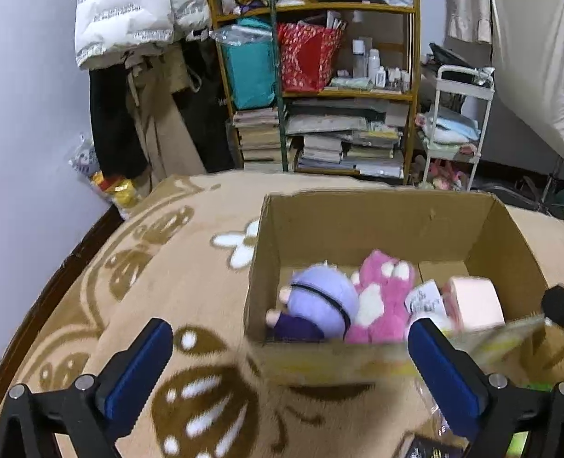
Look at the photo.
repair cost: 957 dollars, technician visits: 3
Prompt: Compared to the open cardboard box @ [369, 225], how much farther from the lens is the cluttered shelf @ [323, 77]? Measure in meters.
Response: 0.60

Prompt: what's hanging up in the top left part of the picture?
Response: those are clothes, including a puffy white jacket.

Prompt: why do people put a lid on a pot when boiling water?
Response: it traps the heat so the water boils faster.

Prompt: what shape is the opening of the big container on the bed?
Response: it's roughly rectangular.

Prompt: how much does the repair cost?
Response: 957 dollars

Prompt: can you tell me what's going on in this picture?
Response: a gripper is over a patterned blanket with an open cardboard box of soft toys on it, and there are packed shelves and hanging clothes behind.

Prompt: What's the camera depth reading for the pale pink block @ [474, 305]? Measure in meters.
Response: 0.21

